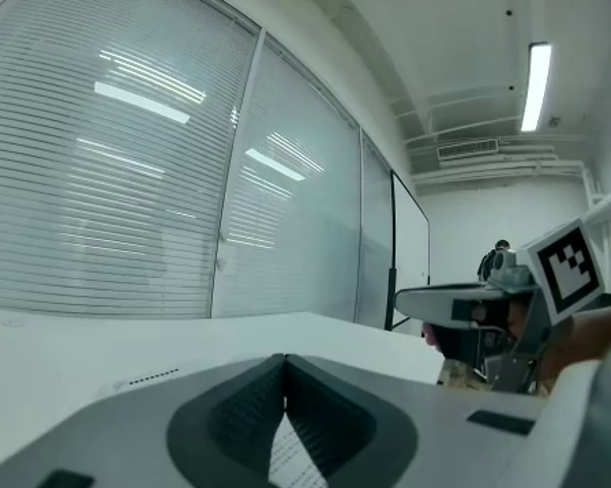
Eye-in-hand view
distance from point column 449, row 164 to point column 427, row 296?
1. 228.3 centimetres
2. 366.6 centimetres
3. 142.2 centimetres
2. 366.6 centimetres

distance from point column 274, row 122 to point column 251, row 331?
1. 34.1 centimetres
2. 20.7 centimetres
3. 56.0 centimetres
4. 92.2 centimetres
4. 92.2 centimetres

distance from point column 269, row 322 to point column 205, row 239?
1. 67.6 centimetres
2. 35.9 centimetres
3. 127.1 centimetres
2. 35.9 centimetres

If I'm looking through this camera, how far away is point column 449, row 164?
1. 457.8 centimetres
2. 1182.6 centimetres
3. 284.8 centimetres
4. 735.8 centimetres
3. 284.8 centimetres

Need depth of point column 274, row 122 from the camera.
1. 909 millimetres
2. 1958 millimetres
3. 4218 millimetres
1. 909 millimetres

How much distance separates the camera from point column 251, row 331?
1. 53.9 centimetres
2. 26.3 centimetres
1. 53.9 centimetres

